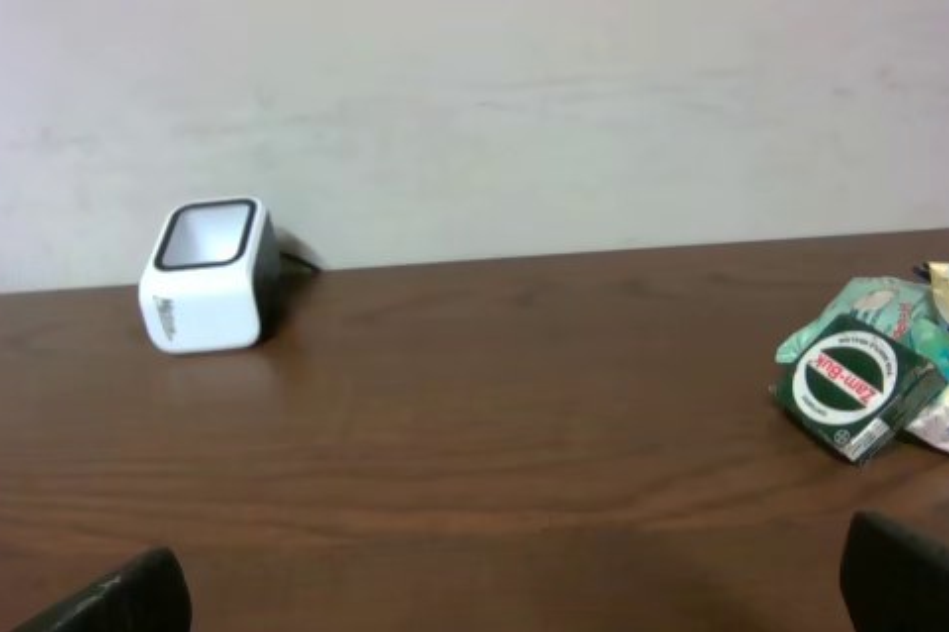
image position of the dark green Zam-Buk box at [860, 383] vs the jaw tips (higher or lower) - Higher
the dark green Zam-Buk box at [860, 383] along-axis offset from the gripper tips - 230 mm
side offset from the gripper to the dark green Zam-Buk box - Right by 191 mm
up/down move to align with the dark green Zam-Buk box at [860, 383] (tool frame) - Down by 83 mm
